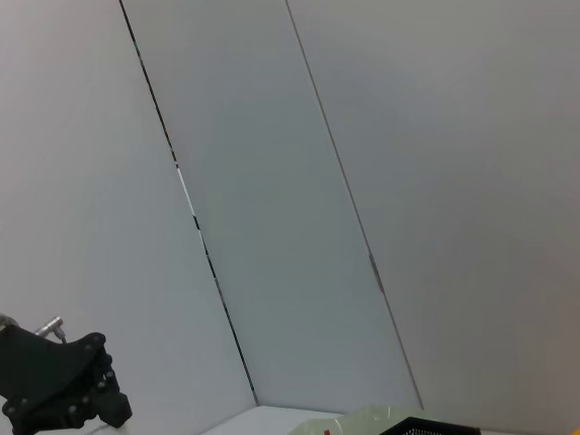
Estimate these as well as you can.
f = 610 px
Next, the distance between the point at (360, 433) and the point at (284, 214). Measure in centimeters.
31.1 centimeters
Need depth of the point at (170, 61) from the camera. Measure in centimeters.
97.9 centimeters
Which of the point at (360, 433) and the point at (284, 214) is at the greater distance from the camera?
the point at (284, 214)
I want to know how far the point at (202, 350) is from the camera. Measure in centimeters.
101.3 centimeters
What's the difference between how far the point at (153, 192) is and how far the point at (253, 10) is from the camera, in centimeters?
23.3 centimeters
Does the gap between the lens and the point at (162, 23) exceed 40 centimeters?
yes
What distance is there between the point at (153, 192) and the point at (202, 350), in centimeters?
27.4 centimeters
